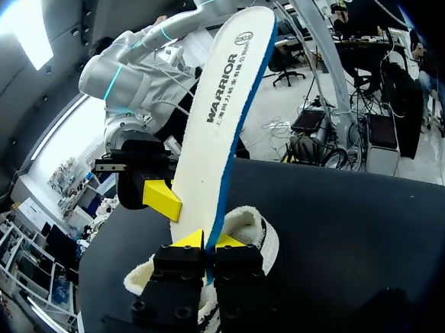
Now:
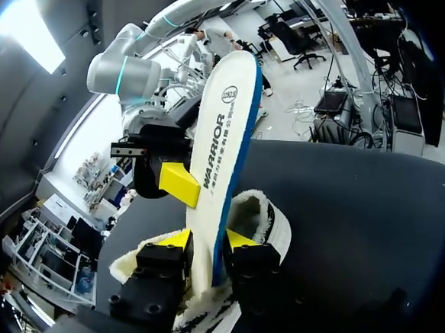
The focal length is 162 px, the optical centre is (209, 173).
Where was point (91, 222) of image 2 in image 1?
[66, 230]
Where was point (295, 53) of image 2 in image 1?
[276, 70]
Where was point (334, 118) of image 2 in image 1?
[310, 135]
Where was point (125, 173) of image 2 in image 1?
[100, 181]
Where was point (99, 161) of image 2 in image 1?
[74, 167]
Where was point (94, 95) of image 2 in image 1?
[76, 96]
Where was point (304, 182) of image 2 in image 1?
[287, 198]
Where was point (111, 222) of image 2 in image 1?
[86, 231]
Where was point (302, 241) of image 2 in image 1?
[288, 247]
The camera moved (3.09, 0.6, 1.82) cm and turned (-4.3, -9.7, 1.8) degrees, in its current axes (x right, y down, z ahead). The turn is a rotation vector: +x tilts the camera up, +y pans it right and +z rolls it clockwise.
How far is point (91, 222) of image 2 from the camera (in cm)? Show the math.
Same point in image 1: (66, 230)
Lens distortion: too large to triangulate
Depth by eye ≈ 313.2 cm
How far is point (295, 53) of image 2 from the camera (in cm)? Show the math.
Same point in image 1: (276, 70)
Lens distortion: too large to triangulate
Depth by eye ≈ 190.2 cm
